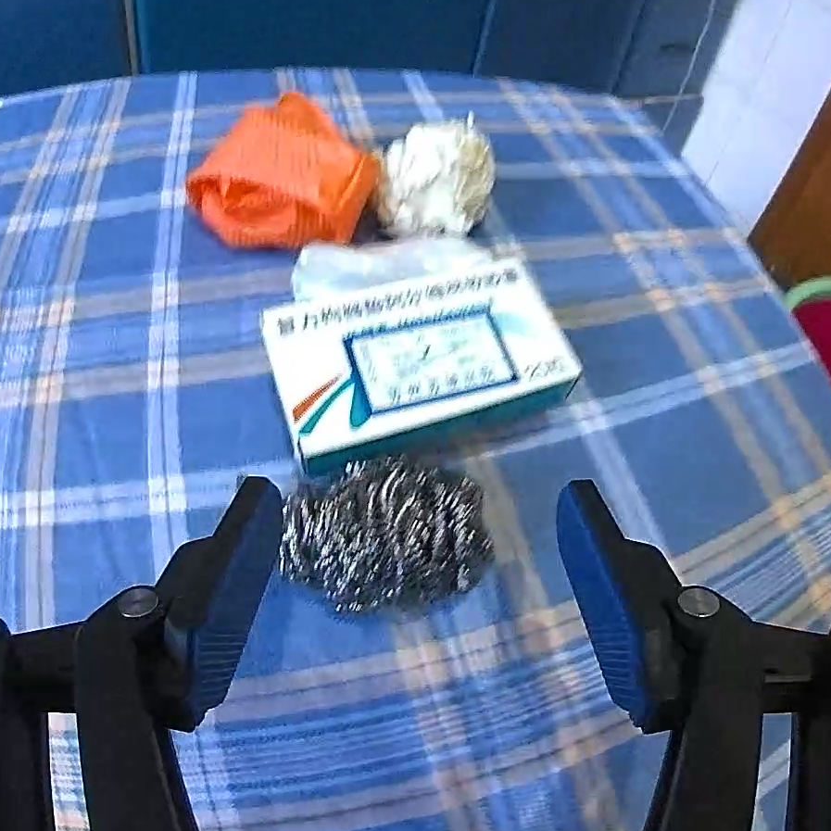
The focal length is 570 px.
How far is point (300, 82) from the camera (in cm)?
34.2
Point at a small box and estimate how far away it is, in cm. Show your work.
Position in the image: (378, 370)
Opposite edges: (279, 396), (553, 317)
Size in pixels = sqrt((553 - 279)^2 + (396 - 317)^2) = 285 px
Actual size: about 8.8 cm
Distance from the camera = focal length * actual size / size in pixels = 570 * 8.8 / 285 = 17.6 cm
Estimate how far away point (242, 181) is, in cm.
20.8
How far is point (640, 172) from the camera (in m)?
0.327
